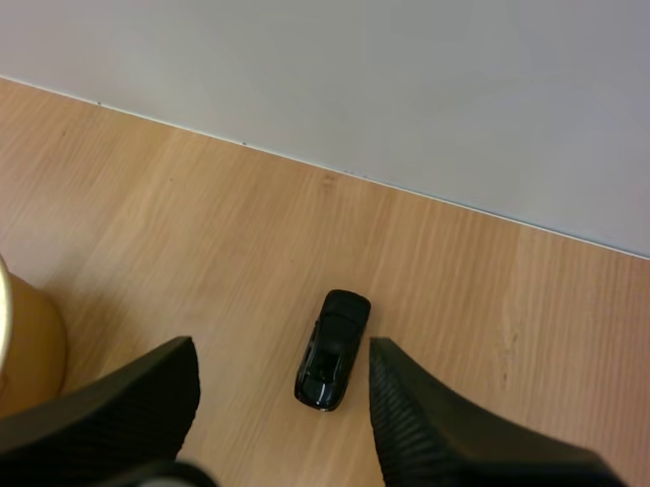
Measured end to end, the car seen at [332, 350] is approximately 66 millimeters.
